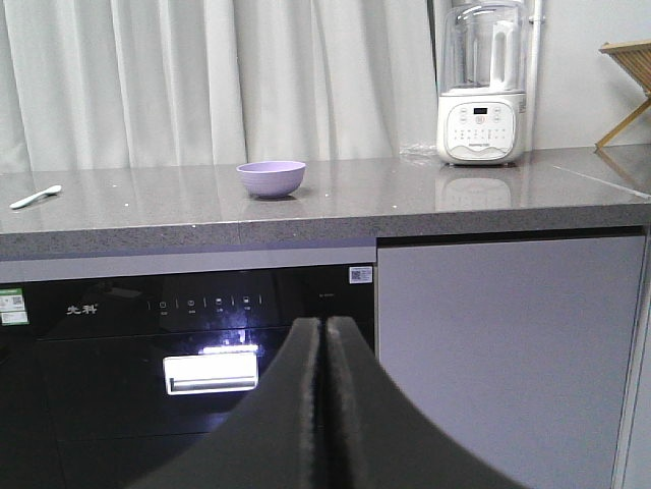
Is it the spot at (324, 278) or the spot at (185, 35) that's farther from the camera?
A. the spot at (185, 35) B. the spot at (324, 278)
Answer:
A. the spot at (185, 35)
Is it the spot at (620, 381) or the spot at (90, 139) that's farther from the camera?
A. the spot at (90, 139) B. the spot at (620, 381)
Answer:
A. the spot at (90, 139)
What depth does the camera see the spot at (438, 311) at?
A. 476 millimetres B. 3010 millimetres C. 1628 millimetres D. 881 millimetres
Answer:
D. 881 millimetres
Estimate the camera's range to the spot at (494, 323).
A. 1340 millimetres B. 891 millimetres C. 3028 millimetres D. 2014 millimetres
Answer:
B. 891 millimetres
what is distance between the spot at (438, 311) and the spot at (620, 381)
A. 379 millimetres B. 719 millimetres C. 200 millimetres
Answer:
A. 379 millimetres
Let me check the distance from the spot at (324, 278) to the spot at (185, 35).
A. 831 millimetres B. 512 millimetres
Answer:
A. 831 millimetres
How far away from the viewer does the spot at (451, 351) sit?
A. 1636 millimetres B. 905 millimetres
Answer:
B. 905 millimetres
